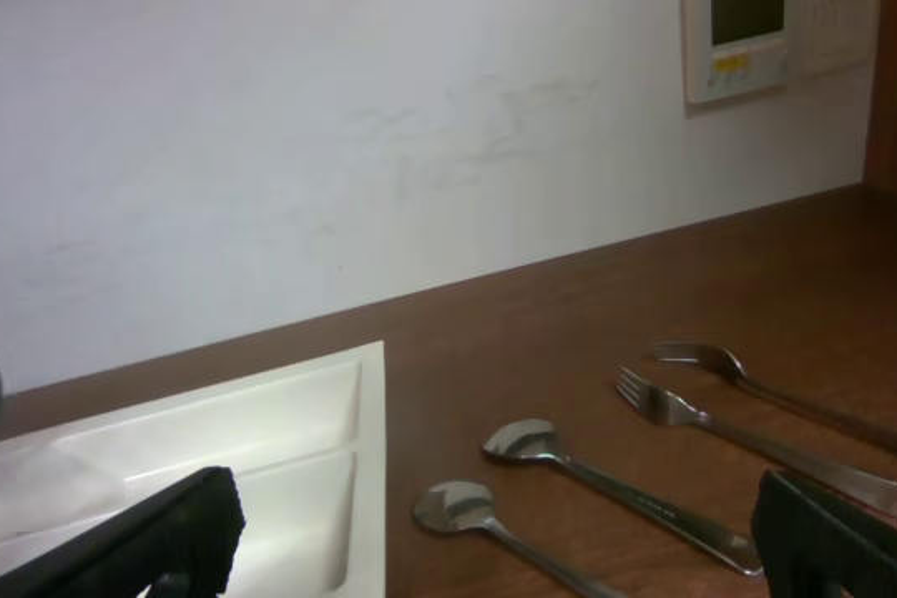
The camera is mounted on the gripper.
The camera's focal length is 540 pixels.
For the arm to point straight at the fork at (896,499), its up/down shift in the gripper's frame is 13.8 centimetres down.
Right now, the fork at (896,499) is 28.5 centimetres from the gripper tips.
